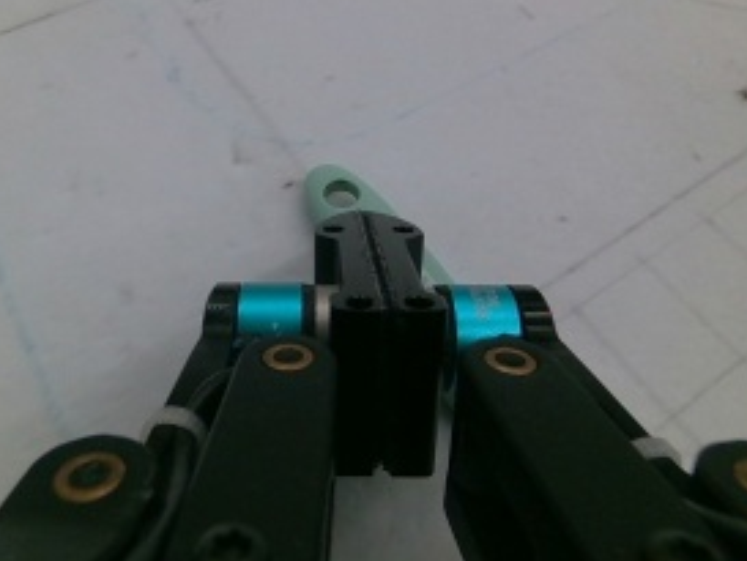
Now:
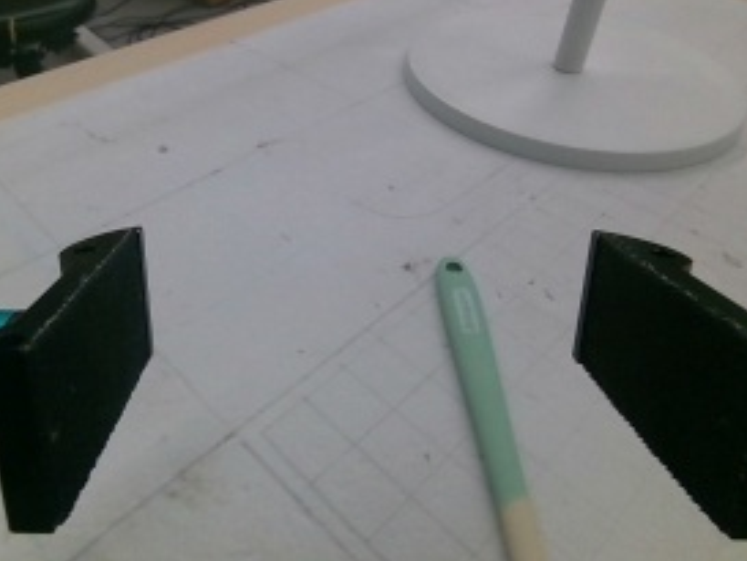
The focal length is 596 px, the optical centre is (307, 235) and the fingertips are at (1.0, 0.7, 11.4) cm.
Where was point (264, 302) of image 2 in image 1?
[493, 118]
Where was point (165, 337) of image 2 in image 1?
[330, 157]
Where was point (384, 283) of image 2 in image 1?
[707, 118]
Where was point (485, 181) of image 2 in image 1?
out of view
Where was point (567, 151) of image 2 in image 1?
out of view
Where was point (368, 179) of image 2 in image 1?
out of view
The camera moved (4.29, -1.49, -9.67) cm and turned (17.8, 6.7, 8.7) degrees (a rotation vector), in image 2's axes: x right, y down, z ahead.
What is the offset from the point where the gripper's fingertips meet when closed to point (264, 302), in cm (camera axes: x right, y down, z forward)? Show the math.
In image 1: (493, 118)
Lens distortion: small
Corrected for the turn = (493, 118) rotated by (-17.8, -6.7, -8.7) degrees = (411, 285)
Shift in x = 411 - 264 = 147 px
Pixels from centre = 411 - 307 = 104 px
Depth = (focal length × move right - pixels from centre × move ahead) / shift = (596 × 4.29 - 104 × (-9.67)) / 147 = (2556.84 - (-1005.68)) / 147 = 3562.52 / 147 = 24.2 cm
Right of the camera = (x - centre x) × depth / focal length = (264 - 307) × 24.2 / 596 = -1.7 cm
Down from the camera = (y - centre y) × depth / focal length = (302 - 235) × 24.2 / 596 = 2.7 cm
Offset = (right, down, depth) - fingertips = (-1.7, 2.7, 24.2) - (1.0, 0.7, 11.4) = (-2.7, 2.0, 12.8) cm
Between the fingers? no
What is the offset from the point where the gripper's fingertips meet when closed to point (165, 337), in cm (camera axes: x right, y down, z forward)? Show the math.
In image 1: (330, 157)
Lens distortion: small
Corrected for the turn = (330, 157) rotated by (-17.8, -6.7, -8.7) degrees = (262, 346)
Shift in x = 262 - 165 = 97 px
Pixels from centre = 262 - 307 = -45 px
Depth = (focal length × move right - pixels from centre × move ahead) / shift = (596 × 4.29 - (-45) × (-9.67)) / 97 = (2556.84 - 435.15) / 97 = 2121.69 / 97 = 21.9 cm
Right of the camera = (x - centre x) × depth / focal length = (165 - 307) × 21.9 / 596 = -5.2 cm
Down from the camera = (y - centre y) × depth / focal length = (337 - 235) × 21.9 / 596 = 3.7 cm
Offset = (right, down, depth) - fingertips = (-5.2, 3.7, 21.9) - (1.0, 0.7, 11.4) = (-6.2, 3.0, 10.5) cm
Between the fingers? no
